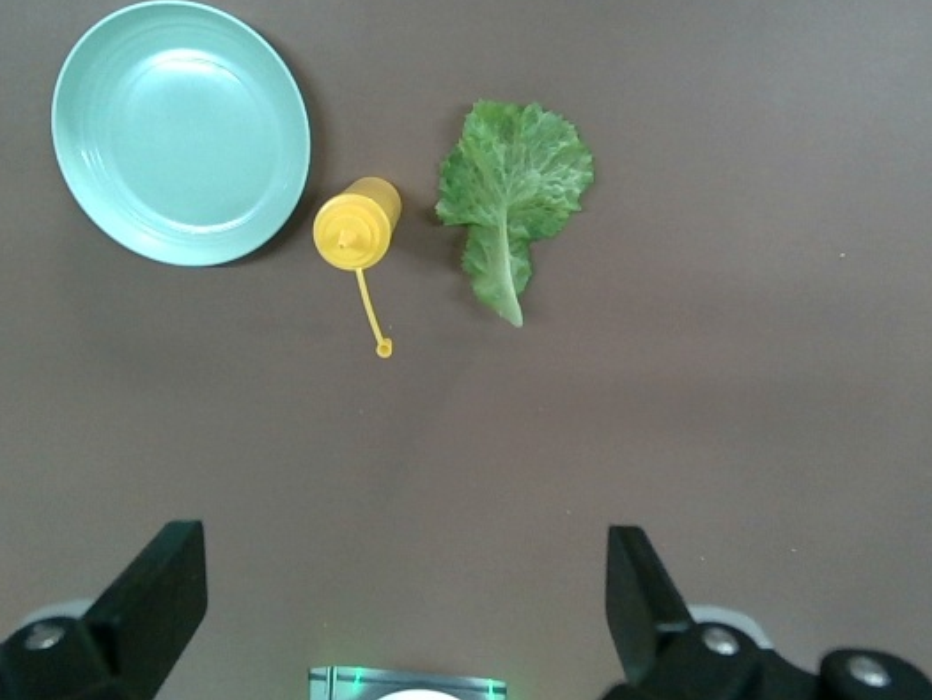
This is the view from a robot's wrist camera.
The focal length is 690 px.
the mint-green plate located at 179,130 width (cm) = 19.9
depth at the yellow squeeze bottle located at 358,224 (cm) = 41.1
straight-line distance the green lettuce leaf located at 511,194 to the mint-green plate located at 179,130 (cm) = 26.6
